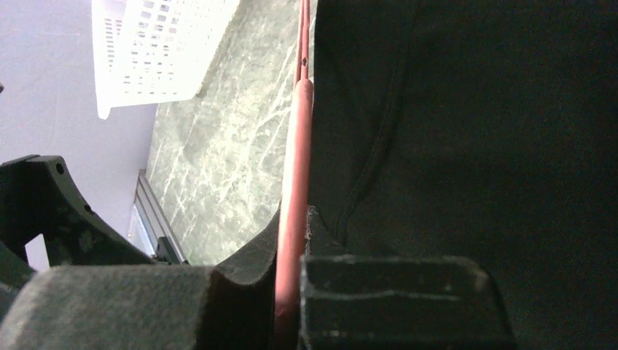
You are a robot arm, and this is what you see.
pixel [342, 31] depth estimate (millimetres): 212
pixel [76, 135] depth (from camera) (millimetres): 528
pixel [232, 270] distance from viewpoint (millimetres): 72
